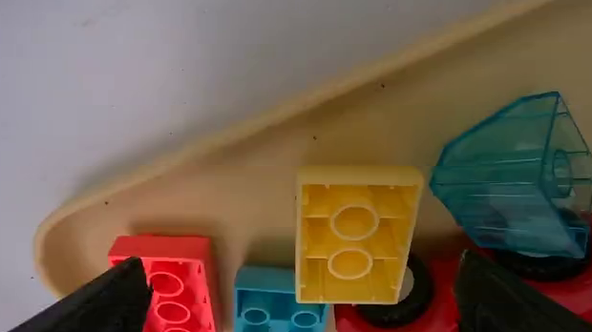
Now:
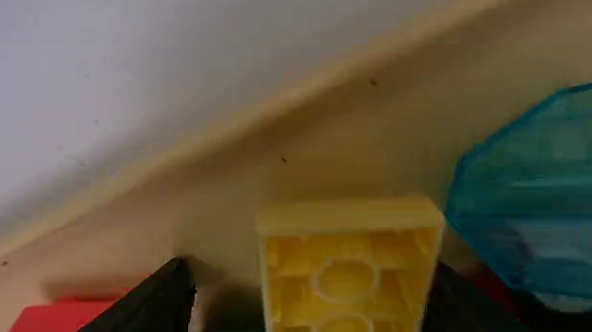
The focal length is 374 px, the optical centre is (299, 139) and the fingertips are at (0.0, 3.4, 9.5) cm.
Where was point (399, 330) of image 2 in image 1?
[391, 266]
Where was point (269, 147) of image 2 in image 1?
[305, 128]
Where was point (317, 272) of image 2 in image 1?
[334, 215]
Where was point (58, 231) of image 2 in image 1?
[149, 181]
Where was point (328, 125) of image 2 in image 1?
[349, 115]
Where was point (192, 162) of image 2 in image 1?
[249, 135]
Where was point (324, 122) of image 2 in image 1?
[346, 112]
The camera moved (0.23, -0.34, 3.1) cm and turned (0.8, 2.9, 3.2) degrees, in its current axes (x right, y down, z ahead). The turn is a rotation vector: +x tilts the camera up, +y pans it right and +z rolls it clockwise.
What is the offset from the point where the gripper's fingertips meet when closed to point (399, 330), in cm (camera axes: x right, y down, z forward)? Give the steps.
Same point in image 1: (391, 266)
Lens distortion: small
Corrected for the turn = (391, 266) rotated by (-0.8, -2.9, -3.2) degrees = (379, 266)
Disparity in y = 266 - 330 = -64 px
Pixels from centre = 266 - 139 = 127 px
Depth = (focal length · move down - pixels from centre · move ahead) / disparity = (374 · (-0.34) - 127 · 3.1) / (-64) = (-127.16 - 393.7) / (-64) = -520.86 / (-64) = 8.1 cm
Right of the camera = (x - centre x) · depth / focal length = (399 - 299) · 8.1 / 374 = 2.2 cm
Down from the camera = (y - centre y) · depth / focal length = (330 - 139) · 8.1 / 374 = 4.1 cm
From the fingertips = (right, down, depth) - fingertips = (2.2, 4.1, 8.1) - (0.0, 3.4, 9.5) = (2.2, 0.7, -1.4) cm
Between the fingers? maybe
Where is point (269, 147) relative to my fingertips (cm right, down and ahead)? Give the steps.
Same point in image 1: (305, 128)
Lens distortion: small, but there's too little parallax to triangulate reliably
Depth by eye ≈ 8.1 cm
Right of the camera = (x - centre x) · depth / focal length = (269 - 299) · 8.1 / 374 = -0.6 cm
Down from the camera = (y - centre y) · depth / focal length = (147 - 139) · 8.1 / 374 = 0.2 cm
From the fingertips = (right, down, depth) - fingertips = (-0.6, 0.2, 8.1) - (0.0, 3.4, 9.5) = (-0.6, -3.2, -1.4) cm
Between the fingers? no
